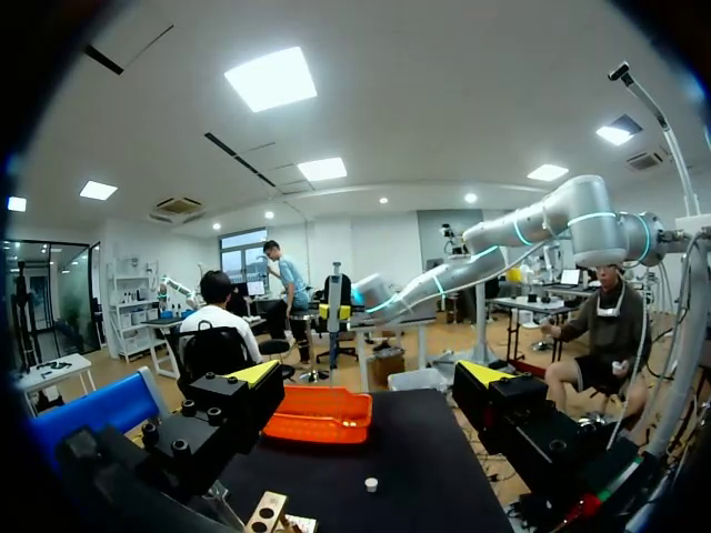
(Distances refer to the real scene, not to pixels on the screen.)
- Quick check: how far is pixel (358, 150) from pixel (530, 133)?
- Around 219cm
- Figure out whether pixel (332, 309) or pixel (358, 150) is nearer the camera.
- Pixel (332, 309)
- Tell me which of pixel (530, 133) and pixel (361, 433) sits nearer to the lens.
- Pixel (361, 433)
